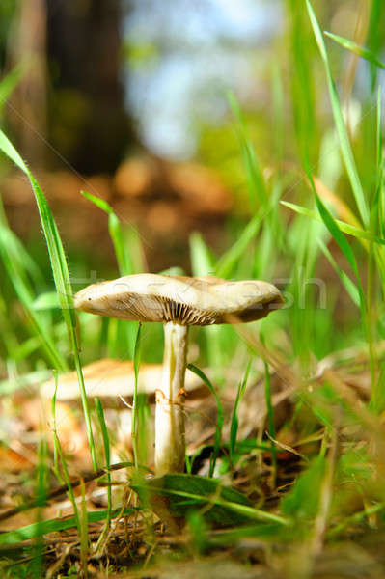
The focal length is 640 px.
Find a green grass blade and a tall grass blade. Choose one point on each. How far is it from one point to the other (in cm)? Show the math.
Green grass blade: pixel (135, 396), depth ≈ 15.6 cm
Tall grass blade: pixel (108, 471), depth ≈ 15.1 cm
Difference across the image ≈ 1.8 cm
Depth difference = 15.6 − 15.1 = 0.5 cm
Total distance = √(difference across the image² + depth difference²) = √(1.8² + 0.5²) = 1.9 cm
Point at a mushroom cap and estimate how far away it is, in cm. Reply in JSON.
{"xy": [180, 298], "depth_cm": 16.4}
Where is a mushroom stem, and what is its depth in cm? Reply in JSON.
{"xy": [171, 402], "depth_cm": 18.6}
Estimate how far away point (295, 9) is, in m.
0.15
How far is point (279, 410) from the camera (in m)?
0.21
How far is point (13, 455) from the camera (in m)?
0.24
